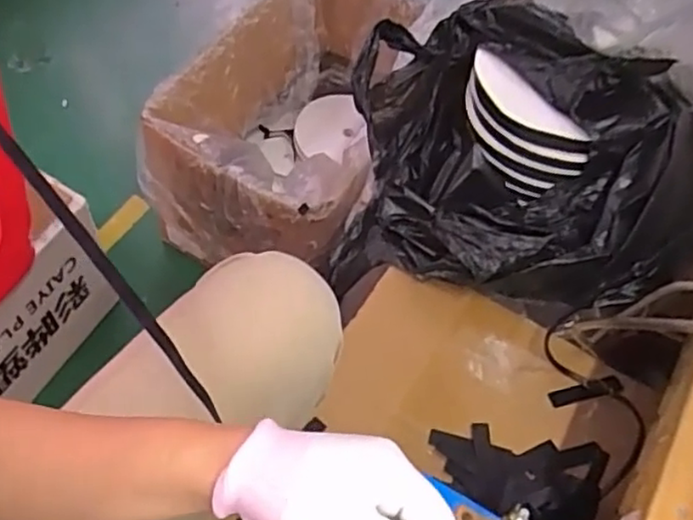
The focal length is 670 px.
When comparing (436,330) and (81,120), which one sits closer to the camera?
(436,330)

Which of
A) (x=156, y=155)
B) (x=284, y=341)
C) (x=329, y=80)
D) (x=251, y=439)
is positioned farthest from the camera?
(x=329, y=80)

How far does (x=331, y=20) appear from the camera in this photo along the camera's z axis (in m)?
1.294

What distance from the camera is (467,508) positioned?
1.577 ft

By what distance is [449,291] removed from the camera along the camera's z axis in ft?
2.383

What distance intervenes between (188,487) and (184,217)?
0.817m

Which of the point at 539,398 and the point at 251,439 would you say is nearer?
the point at 251,439

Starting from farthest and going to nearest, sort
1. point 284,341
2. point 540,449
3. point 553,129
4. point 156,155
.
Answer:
point 156,155, point 553,129, point 540,449, point 284,341

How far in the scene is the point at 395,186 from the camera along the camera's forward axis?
76.6 centimetres

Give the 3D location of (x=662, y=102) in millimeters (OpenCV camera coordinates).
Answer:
(296, -148, 721)

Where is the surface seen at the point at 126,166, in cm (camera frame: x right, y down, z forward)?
(-48.6, -20.6, 144.9)

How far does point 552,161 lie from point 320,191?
326 mm

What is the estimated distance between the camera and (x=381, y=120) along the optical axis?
2.913 ft

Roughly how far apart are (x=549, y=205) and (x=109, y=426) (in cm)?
55.6

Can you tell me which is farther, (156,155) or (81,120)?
(81,120)

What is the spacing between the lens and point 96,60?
4.961ft

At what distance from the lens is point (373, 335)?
0.688m

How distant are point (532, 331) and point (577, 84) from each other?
250 mm

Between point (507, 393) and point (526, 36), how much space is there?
14.95 inches

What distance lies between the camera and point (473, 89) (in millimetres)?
794

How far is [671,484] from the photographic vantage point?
1.395 ft

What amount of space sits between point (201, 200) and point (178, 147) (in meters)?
0.085

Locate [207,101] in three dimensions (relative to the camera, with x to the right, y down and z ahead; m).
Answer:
(-0.237, -0.267, 1.138)
